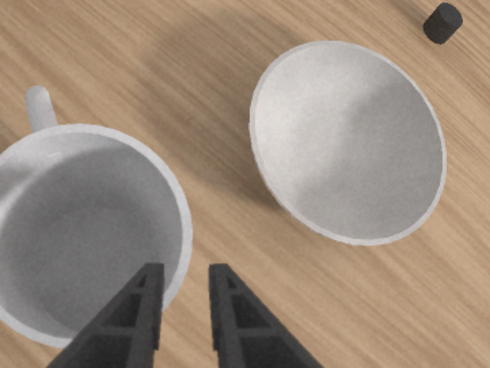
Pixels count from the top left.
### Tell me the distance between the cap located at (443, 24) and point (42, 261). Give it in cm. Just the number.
30.6

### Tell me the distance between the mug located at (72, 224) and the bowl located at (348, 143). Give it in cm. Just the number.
16.3

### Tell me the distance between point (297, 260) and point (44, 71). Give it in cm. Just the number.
17.9

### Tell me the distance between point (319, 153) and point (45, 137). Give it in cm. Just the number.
16.7

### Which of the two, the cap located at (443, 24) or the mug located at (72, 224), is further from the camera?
cap

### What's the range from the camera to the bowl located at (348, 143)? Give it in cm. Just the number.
27.4

